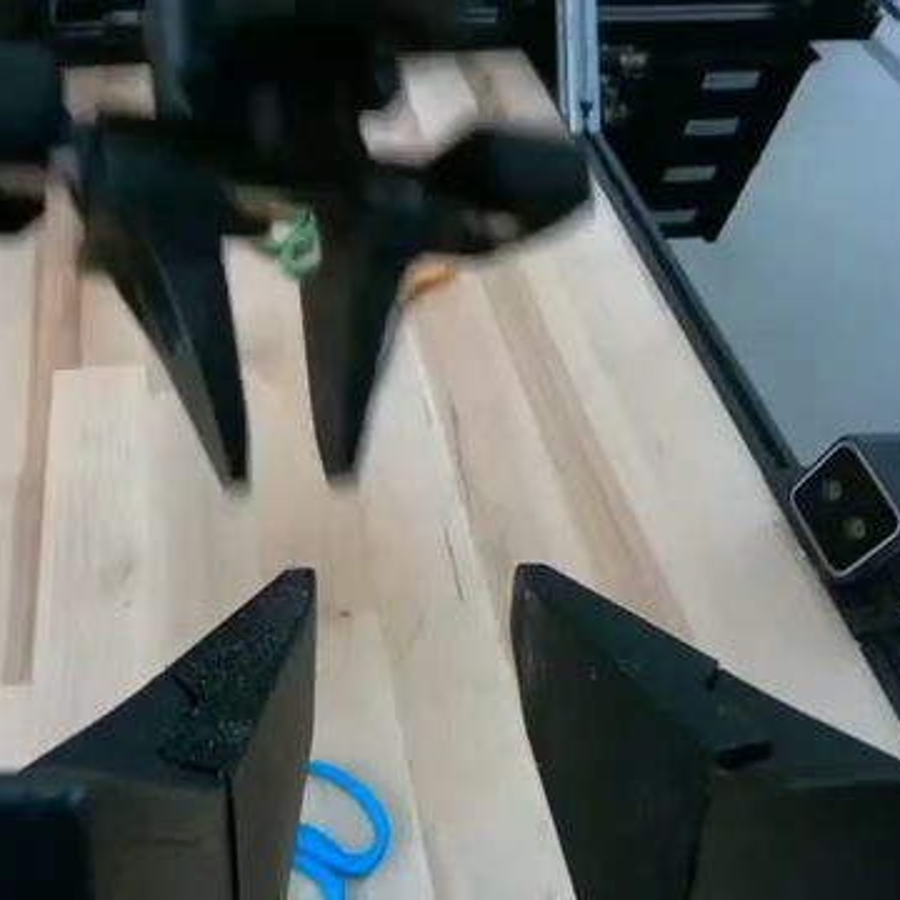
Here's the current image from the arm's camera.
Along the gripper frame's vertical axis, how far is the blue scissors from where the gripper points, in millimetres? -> down 157
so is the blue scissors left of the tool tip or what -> Yes
